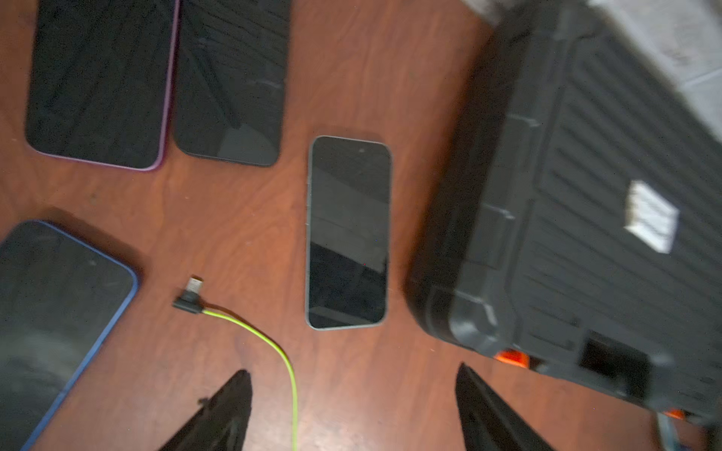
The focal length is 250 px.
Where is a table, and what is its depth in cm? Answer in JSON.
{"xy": [390, 78], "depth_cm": 23.7}
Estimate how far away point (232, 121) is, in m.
0.19
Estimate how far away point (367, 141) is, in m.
0.22
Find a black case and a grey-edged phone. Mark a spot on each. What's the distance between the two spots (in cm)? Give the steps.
Black case: pixel (586, 195), depth ≈ 20.3 cm
Grey-edged phone: pixel (348, 234), depth ≈ 21.9 cm
Gap across the image ≈ 19.4 cm
Depth gap = 21.9 - 20.3 = 1.6 cm
Distance = sqrt(gap across the image^2 + depth gap^2) = sqrt(19.4^2 + 1.6^2) = 19.5 cm
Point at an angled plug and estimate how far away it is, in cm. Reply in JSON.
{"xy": [191, 299], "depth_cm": 18.3}
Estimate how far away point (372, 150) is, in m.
0.22
